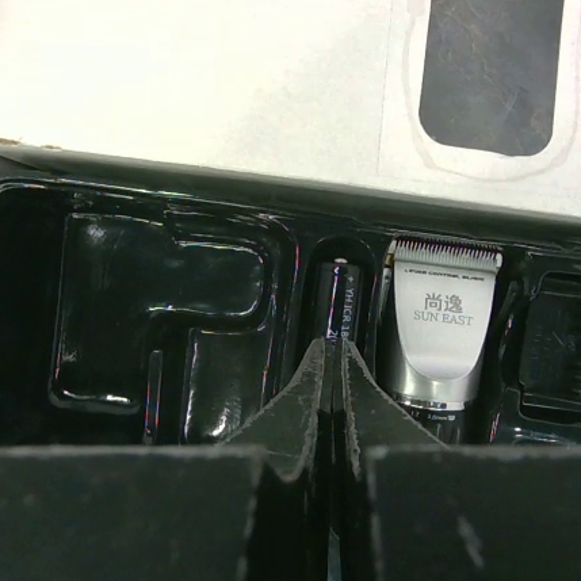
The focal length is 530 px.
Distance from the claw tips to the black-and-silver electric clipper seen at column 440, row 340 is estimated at 55 mm.
